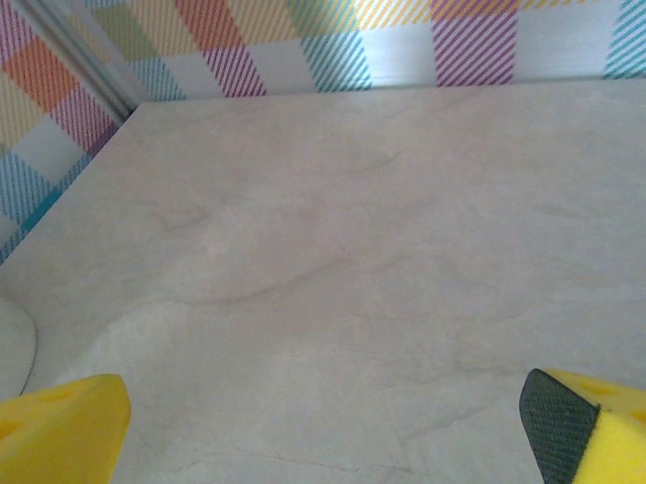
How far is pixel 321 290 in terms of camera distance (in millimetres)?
376

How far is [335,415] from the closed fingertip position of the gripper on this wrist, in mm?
235

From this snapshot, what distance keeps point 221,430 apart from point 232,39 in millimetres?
507

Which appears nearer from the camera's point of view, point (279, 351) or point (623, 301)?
point (623, 301)

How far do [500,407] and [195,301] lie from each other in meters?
0.299

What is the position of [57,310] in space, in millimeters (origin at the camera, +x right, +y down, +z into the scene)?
(-320, 82, 481)

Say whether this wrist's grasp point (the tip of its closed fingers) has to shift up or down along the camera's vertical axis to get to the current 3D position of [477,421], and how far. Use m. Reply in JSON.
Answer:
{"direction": "down", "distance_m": 0.089}

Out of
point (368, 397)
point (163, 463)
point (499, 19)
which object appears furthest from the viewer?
point (499, 19)

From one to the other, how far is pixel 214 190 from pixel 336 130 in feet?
0.579

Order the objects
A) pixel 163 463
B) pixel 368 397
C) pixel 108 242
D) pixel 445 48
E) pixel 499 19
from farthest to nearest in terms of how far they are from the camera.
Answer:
pixel 108 242 > pixel 445 48 > pixel 499 19 > pixel 163 463 > pixel 368 397

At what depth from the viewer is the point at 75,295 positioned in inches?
19.14

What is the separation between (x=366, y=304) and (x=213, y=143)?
0.365 metres

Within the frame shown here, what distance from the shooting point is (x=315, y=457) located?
293 mm

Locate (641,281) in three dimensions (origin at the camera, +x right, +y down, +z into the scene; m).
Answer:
(0.240, 0.029, 0.292)

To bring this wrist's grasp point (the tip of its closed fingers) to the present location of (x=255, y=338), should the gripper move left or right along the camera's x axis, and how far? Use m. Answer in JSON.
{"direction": "left", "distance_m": 0.059}

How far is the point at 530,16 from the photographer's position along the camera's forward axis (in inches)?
15.87

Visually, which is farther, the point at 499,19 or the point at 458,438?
the point at 499,19

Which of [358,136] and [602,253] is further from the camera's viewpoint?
[358,136]

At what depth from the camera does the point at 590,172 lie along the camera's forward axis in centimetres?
35.7

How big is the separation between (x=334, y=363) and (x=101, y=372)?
0.249 m

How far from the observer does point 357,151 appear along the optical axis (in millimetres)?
473

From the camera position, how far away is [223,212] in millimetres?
488

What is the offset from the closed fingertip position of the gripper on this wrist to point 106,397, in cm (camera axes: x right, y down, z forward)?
(-4.8, -0.1, -0.7)

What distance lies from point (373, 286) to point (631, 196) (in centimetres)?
23.1

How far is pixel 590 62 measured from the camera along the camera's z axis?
416mm

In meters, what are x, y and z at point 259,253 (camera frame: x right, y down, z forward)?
(-0.063, 0.011, 0.429)

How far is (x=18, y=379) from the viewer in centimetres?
41.9
